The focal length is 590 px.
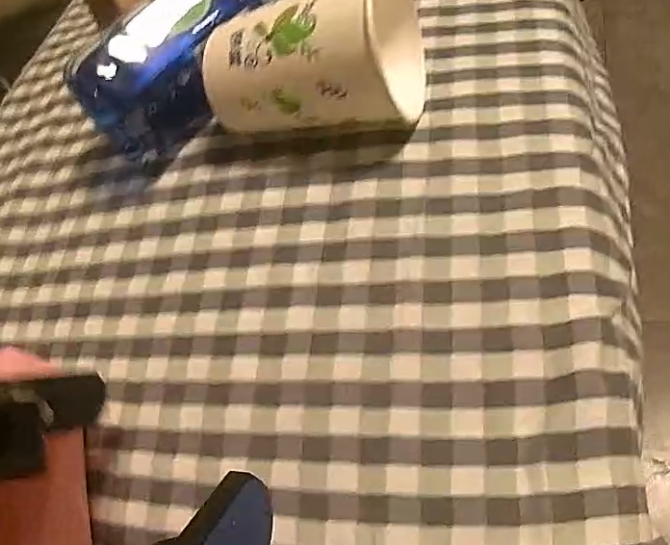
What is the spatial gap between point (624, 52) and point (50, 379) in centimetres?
106.1

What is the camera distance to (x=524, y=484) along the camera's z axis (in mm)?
162

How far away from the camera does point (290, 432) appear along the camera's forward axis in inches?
7.67

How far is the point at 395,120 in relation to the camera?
235 millimetres

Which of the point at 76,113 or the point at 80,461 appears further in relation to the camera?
the point at 76,113

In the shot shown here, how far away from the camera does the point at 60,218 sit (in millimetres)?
294

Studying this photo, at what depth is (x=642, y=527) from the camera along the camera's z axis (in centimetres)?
14.8

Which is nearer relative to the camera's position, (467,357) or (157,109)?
(467,357)

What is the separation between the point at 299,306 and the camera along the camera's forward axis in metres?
0.219

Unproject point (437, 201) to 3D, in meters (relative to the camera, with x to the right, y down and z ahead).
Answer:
(0.039, -0.027, 0.225)

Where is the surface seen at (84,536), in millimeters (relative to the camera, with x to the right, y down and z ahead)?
(-95, 89, 184)

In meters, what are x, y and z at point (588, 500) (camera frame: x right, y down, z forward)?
(0.072, 0.067, 0.153)

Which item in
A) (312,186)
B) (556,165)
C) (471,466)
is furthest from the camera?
(312,186)

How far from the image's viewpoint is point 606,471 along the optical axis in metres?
0.155

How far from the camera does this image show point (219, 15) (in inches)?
10.07

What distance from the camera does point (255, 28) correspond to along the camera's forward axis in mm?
226

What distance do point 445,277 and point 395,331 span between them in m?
0.026

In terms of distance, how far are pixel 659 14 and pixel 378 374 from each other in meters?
1.119

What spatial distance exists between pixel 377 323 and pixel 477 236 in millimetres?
48

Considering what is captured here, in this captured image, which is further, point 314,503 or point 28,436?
point 314,503

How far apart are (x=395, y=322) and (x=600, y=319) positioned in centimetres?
7.0

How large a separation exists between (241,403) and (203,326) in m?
0.038

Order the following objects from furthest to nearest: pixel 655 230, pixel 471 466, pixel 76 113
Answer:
pixel 655 230 > pixel 76 113 > pixel 471 466
